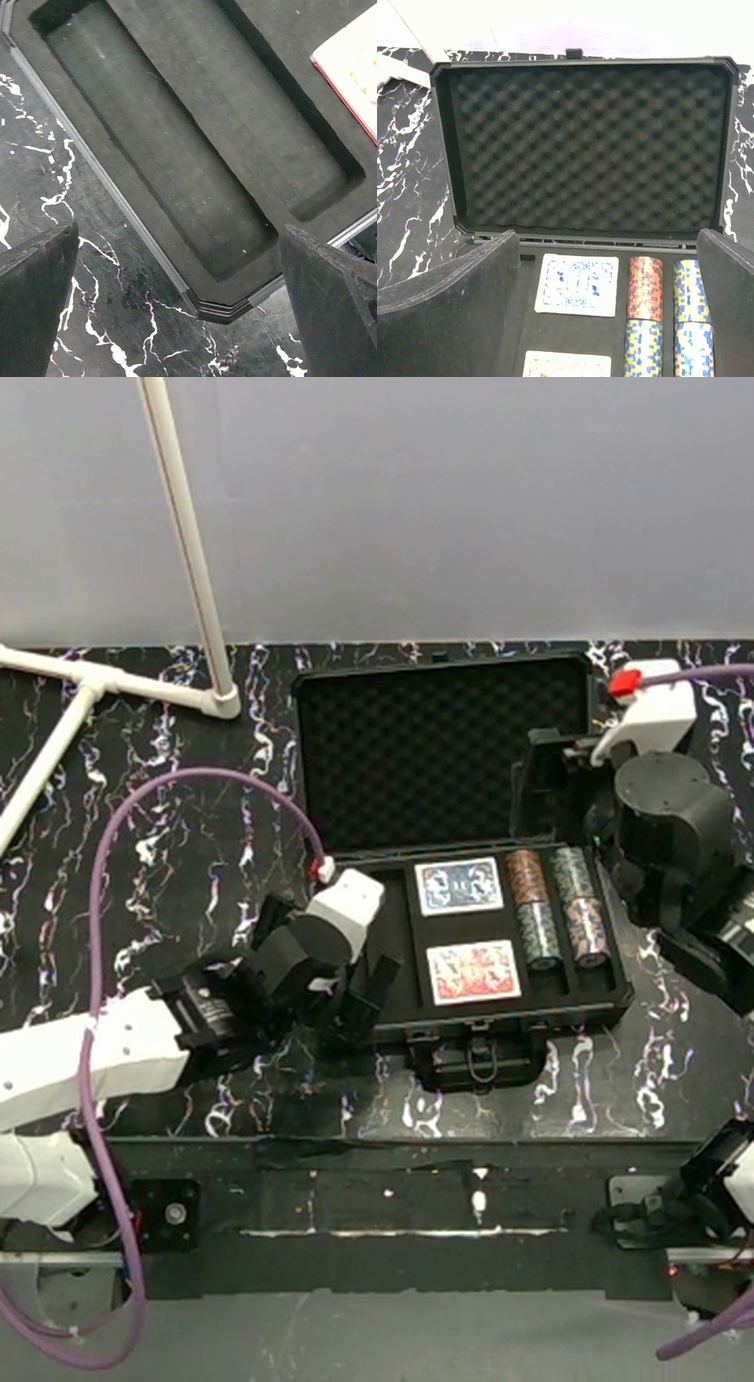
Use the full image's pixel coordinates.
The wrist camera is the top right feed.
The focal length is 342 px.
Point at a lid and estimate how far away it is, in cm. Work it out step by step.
Pixel: (590, 149)
Edge pixels: (445, 140), (726, 150)
Apparent span = √((726 − 445)² + (150 − 140)²) = 281 px
True span ≈ 32.7 cm
Depth = focal length × true span ÷ apparent span = 342 × 32.7 ÷ 281 = 39.8 cm
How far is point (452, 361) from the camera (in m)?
0.085
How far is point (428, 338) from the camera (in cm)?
7.4
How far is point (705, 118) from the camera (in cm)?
37.5
